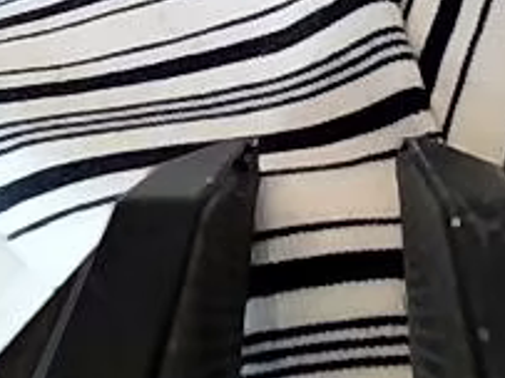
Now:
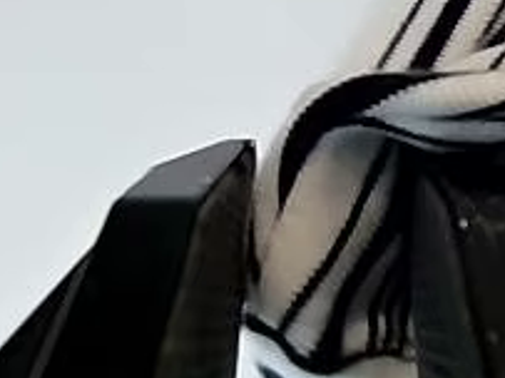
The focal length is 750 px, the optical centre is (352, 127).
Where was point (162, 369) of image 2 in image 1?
on the gripper
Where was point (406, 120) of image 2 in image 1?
moved
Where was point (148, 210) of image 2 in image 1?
on the gripper
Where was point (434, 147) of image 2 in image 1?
moved
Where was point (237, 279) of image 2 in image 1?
on the gripper
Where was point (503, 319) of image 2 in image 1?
on the gripper
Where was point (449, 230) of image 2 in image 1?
on the gripper
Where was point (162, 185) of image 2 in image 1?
on the gripper
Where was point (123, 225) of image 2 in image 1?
on the gripper
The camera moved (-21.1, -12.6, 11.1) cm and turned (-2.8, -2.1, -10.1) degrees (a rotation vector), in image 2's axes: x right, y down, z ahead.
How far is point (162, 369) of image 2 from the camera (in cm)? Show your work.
In image 1: it moves with the camera, so can't triangulate
Depth by eye ~ 6.0 cm
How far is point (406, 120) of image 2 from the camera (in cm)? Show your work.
In image 1: it moved, so can't triangulate
Depth by eye ~ 8.4 cm
